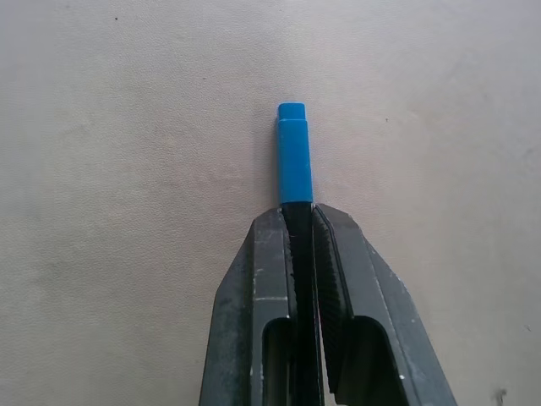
Which of these is closer to the viewer: the point at x=272, y=280 or the point at x=143, y=201?
=> The point at x=272, y=280
Depth check: which is nearer the camera, the point at x=362, y=246 or the point at x=235, y=166?
=> The point at x=362, y=246
what depth is the point at x=381, y=216 at
Measure in inches.
=> 4.2 in
